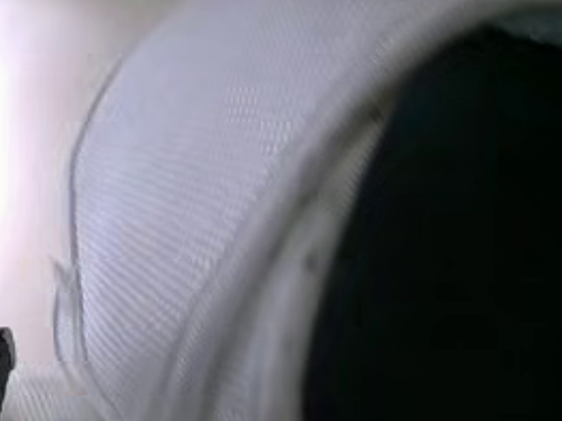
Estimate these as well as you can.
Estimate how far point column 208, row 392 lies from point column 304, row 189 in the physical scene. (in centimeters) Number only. 2.6
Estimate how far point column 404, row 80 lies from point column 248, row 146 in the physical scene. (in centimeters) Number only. 2.0
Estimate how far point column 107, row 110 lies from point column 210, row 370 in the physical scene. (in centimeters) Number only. 6.0
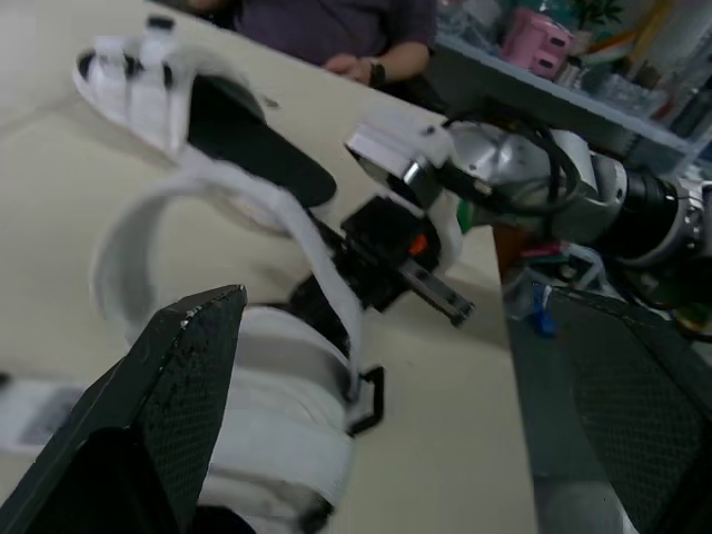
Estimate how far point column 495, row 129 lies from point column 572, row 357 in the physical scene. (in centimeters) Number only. 20.1
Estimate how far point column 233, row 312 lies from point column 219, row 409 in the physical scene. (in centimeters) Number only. 2.1
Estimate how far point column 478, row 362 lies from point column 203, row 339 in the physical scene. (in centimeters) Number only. 23.9
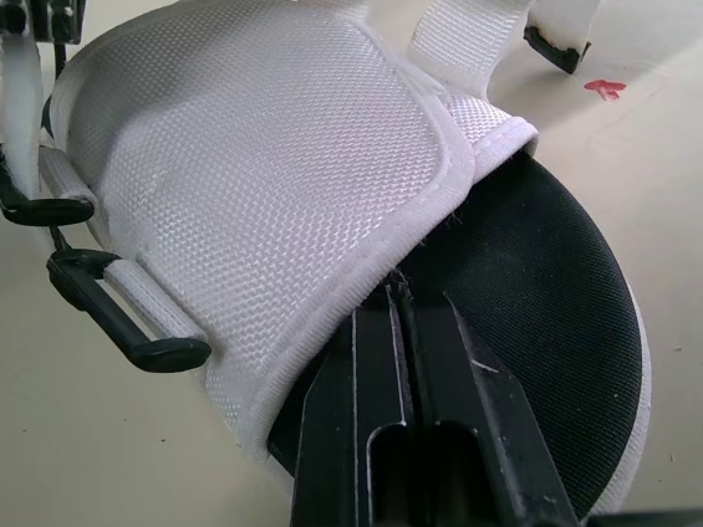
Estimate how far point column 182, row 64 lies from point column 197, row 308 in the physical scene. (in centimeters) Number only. 6.2
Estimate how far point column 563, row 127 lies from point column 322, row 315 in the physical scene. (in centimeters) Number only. 12.1
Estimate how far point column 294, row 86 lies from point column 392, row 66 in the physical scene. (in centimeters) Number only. 2.5
